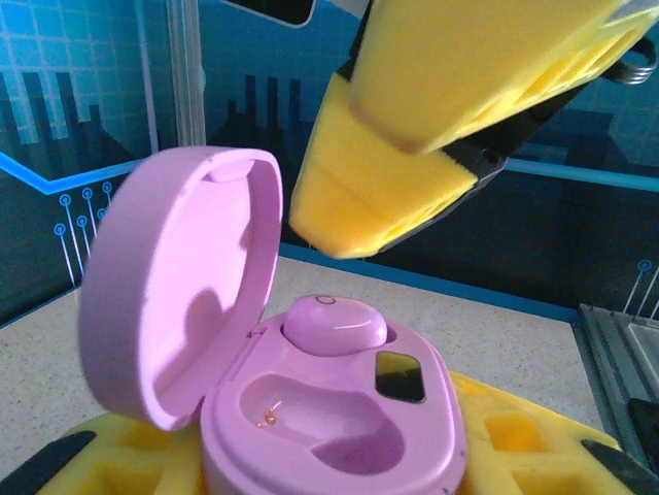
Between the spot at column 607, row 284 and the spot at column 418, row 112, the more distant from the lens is the spot at column 607, row 284.
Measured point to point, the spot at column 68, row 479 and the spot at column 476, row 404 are 6.8 centimeters apart.
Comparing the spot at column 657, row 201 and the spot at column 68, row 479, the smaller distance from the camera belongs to the spot at column 68, row 479.
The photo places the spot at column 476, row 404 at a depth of 7.6 centimeters.
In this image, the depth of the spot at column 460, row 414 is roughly 7.1 centimeters.
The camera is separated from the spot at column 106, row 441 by 6.6 centimeters.
